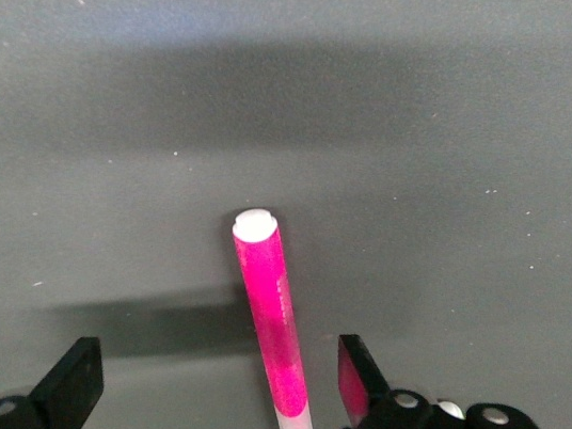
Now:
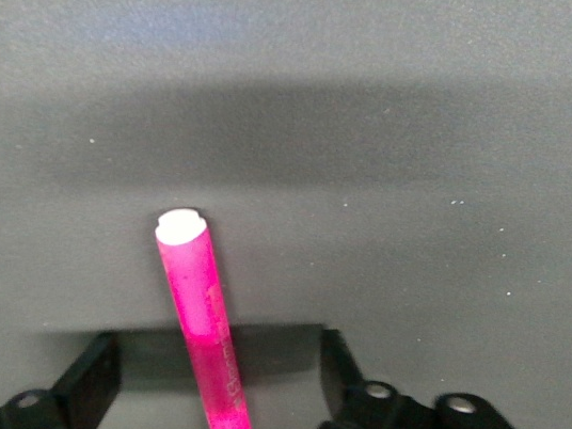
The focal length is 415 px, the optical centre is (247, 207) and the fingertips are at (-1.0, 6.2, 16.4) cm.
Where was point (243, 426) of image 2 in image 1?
[301, 390]
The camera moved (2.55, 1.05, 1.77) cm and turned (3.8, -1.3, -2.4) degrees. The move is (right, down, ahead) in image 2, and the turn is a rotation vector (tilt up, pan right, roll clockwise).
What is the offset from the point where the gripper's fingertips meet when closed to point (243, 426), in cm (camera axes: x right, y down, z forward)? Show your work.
In image 1: (301, 390)
Lens distortion: small
Corrected for the turn = (301, 390) rotated by (-3.8, 1.3, 2.4) degrees = (304, 427)
Disparity in x = 304 - 243 = 61 px
Pixels from centre = 304 - 247 = 57 px
Depth = (focal length · move right - pixels from centre · move ahead) / disparity = (415 · 2.55 - 57 · 1.77) / 61 = (1058.25 - 100.89) / 61 = 957.36 / 61 = 15.7 cm
Right of the camera = (x - centre x) · depth / focal length = (243 - 247) · 15.7 / 415 = -0.2 cm
Down from the camera = (y - centre y) · depth / focal length = (426 - 207) · 15.7 / 415 = 8.3 cm
Offset = (right, down, depth) - fingertips = (-0.2, 8.3, 15.7) - (-1.0, 6.2, 16.4) = (0.8, 2.1, -0.7) cm
Would the fingertips close on that exact spot? no
